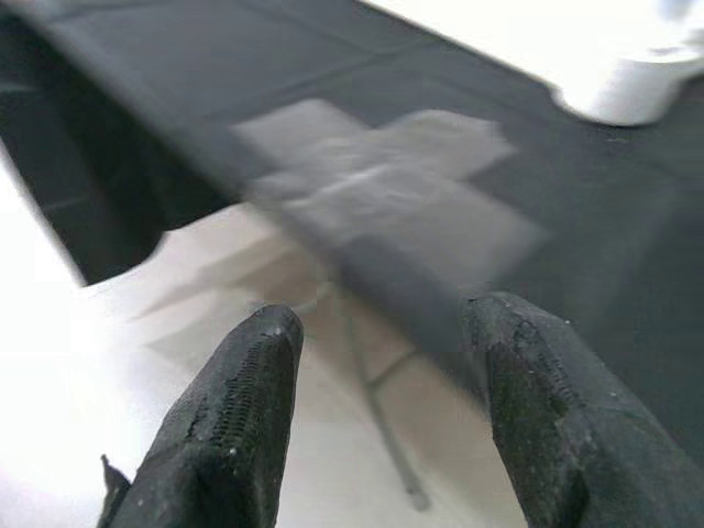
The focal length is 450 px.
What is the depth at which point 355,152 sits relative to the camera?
348mm

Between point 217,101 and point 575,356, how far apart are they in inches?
15.82

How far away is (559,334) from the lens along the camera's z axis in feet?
0.243

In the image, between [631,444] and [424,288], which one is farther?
[424,288]

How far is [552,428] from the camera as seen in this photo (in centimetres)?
6.4

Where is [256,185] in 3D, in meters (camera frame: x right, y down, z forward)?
(-0.070, -0.054, 0.317)

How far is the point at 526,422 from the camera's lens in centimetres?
7.1

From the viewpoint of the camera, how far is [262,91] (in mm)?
417

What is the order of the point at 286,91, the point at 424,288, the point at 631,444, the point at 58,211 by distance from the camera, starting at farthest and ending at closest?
the point at 58,211, the point at 286,91, the point at 424,288, the point at 631,444

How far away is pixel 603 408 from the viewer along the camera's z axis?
6.1 cm

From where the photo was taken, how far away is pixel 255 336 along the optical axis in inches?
3.15

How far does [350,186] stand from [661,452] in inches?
10.80

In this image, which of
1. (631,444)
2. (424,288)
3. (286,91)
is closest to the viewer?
(631,444)

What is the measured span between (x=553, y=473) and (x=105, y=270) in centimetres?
105.5

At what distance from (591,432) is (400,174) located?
28.3 centimetres

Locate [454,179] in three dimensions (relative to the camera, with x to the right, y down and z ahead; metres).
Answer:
(0.071, -0.059, 0.325)

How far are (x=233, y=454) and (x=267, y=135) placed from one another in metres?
0.333

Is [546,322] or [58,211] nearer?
[546,322]

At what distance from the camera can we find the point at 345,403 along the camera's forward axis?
91.4 cm

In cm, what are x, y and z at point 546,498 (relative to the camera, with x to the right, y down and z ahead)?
(2.7, 3.4, 6.4)

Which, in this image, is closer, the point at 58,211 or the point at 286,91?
the point at 286,91

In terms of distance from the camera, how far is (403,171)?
1.083 ft

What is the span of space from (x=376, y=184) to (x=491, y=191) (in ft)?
0.264
